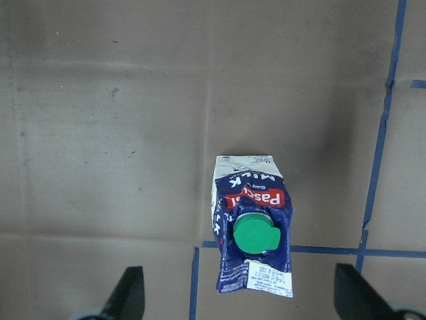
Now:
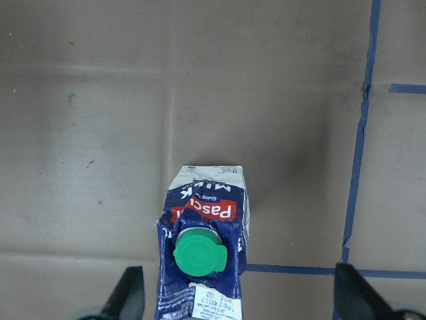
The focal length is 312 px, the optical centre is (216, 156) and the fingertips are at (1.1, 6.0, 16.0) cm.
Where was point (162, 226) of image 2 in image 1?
[224, 211]
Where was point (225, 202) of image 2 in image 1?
[273, 191]
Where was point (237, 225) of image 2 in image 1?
[290, 211]
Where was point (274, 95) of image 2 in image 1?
[303, 90]
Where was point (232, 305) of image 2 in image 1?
[283, 278]
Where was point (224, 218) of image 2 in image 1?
[274, 204]
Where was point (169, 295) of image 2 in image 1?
[229, 269]
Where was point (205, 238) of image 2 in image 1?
[261, 221]
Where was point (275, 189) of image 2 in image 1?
[302, 176]
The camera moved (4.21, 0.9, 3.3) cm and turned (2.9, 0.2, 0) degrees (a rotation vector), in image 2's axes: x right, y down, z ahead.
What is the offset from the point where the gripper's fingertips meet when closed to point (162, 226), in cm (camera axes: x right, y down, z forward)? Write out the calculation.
Match in image 1: (224, 211)
Lens distortion: small
With the camera's turn undone = (224, 211) rotated by (-2.9, -0.2, 0) degrees = (223, 227)
Parallax in x = 223 - 162 = 61 px
Pixels from centre = 223 - 216 = 7 px
Depth = (focal length * move right - pixels from centre * move ahead) / parallax = (312 * 4.21 - 7 * 3.3) / 61 = (1313.52 - 23.1) / 61 = 1290.42 / 61 = 21.2 cm
Right of the camera = (x - centre x) * depth / focal length = (162 - 216) * 21.2 / 312 = -3.7 cm
Down from the camera = (y - centre y) * depth / focal length = (226 - 156) * 21.2 / 312 = 4.8 cm
From the fingertips = (right, down, depth) - fingertips = (-3.7, 4.8, 21.2) - (1.1, 6.0, 16.0) = (-4.8, -1.2, 5.2) cm
Between the fingers? no
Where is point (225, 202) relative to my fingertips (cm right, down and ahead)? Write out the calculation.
Match in image 1: (273, 191)
Lens distortion: small
With the camera's turn undone = (273, 191) rotated by (-2.9, -0.2, 0) degrees = (272, 207)
Parallax in x = 272 - 225 = 47 px
Pixels from centre = 272 - 216 = 56 px
Depth = (focal length * move right - pixels from centre * move ahead) / parallax = (312 * 4.21 - 56 * 3.3) / 47 = (1313.52 - 184.8) / 47 = 1128.72 / 47 = 24.0 cm
Right of the camera = (x - centre x) * depth / focal length = (225 - 216) * 24.0 / 312 = 0.7 cm
Down from the camera = (y - centre y) * depth / focal length = (202 - 156) * 24.0 / 312 = 3.5 cm
From the fingertips = (right, down, depth) - fingertips = (0.7, 3.5, 24.0) - (1.1, 6.0, 16.0) = (-0.4, -2.5, 8.0) cm
Between the fingers? no
